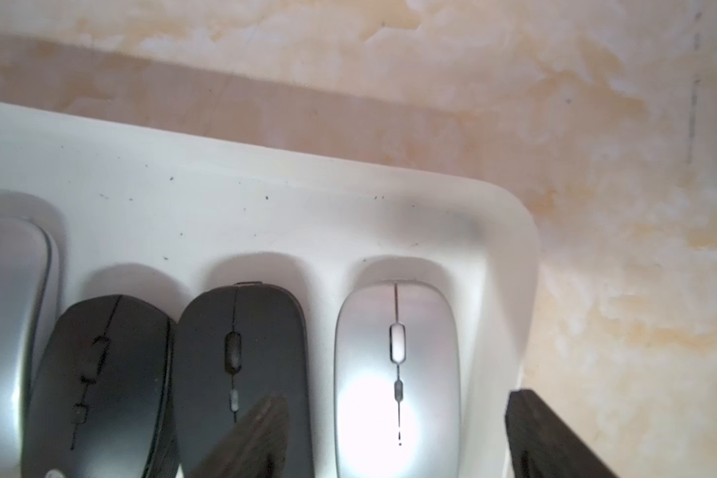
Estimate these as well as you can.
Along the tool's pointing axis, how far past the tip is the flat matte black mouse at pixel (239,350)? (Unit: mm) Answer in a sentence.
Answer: In the pointing direction, the distance still to close between the jaws and the flat matte black mouse at pixel (239,350) is 43 millimeters.
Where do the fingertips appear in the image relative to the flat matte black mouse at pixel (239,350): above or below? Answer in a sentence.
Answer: In the image, the fingertips are below the flat matte black mouse at pixel (239,350).
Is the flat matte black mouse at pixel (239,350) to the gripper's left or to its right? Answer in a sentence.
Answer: The side of the gripper that the flat matte black mouse at pixel (239,350) is on is the left.
